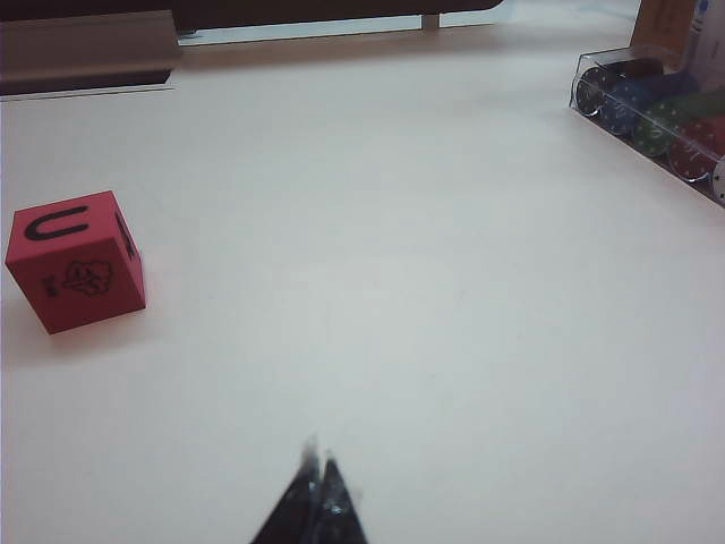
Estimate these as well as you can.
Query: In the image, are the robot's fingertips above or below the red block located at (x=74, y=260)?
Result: Below.
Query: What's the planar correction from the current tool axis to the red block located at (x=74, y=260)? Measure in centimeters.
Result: Left by 14.3cm, then down by 5.0cm.
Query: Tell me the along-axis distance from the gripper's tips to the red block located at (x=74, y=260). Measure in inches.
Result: 6.3in.
